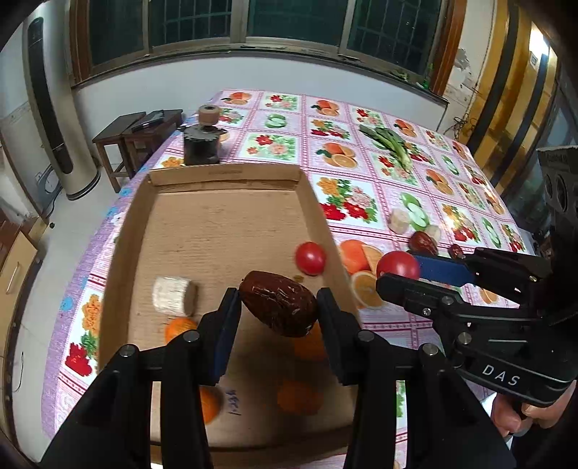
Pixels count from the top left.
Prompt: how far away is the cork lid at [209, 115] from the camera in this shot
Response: 26.5 centimeters

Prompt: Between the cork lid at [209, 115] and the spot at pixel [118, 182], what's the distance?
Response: 157.8 centimeters

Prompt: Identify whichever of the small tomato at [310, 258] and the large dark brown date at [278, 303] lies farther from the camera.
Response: the small tomato

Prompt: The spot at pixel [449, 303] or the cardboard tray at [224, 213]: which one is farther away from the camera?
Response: the cardboard tray at [224, 213]

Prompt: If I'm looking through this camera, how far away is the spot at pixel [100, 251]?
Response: 20.2 centimeters

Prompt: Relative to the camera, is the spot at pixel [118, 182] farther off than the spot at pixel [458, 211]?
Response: yes

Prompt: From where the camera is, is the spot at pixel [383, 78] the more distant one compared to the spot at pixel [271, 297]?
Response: yes

